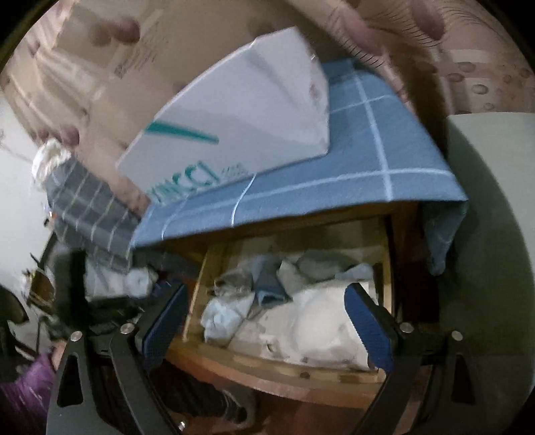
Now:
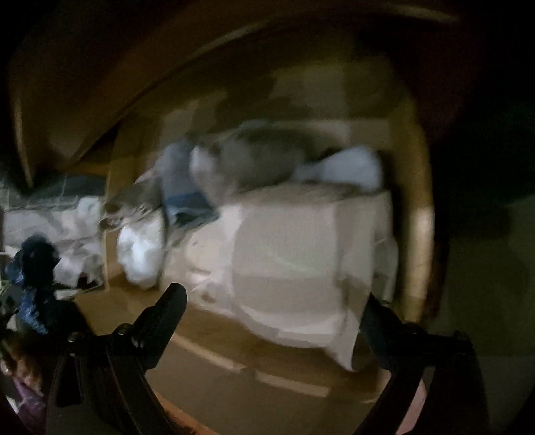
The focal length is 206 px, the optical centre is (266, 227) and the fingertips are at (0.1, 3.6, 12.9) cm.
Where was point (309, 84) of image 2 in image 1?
[344, 230]
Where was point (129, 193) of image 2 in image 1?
[229, 277]
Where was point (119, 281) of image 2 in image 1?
[197, 336]
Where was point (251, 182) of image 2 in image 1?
[314, 280]
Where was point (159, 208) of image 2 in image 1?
[253, 290]
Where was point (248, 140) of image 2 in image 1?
[315, 260]
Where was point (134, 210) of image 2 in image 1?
[236, 288]
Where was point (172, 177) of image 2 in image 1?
[259, 274]
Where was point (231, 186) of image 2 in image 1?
[303, 282]
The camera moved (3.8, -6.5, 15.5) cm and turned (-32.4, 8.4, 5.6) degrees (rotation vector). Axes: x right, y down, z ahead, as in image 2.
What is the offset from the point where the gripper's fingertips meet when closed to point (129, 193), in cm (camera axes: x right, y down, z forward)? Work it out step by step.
Match in image 1: (229, 277)
Lens distortion: too large to triangulate
Estimated depth ≈ 18.7 cm
Right of the camera ≈ -15.0 cm
Down from the camera ≈ -3.7 cm
Offset = (right, down, depth) − fingertips = (-15.0, -3.7, 18.7) − (0.1, 3.6, 12.9) = (-15.1, -7.3, 5.8) cm
Between the fingers? no
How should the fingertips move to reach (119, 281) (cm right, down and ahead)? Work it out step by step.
Match in image 1: (197, 336)
Lens distortion: too large to triangulate
Estimated depth ≈ 25.2 cm
Right of the camera ≈ -22.8 cm
Down from the camera ≈ 8.4 cm
Offset = (right, down, depth) − fingertips = (-22.8, 8.4, 25.2) − (0.1, 3.6, 12.9) = (-22.9, 4.8, 12.3) cm
Between the fingers? no
